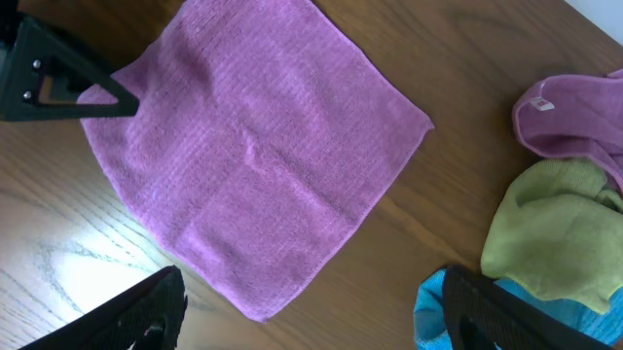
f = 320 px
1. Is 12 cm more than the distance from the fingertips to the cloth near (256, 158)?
No.
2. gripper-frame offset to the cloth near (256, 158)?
5.8 cm to the left; 5.5 cm down; 24.3 cm forward.
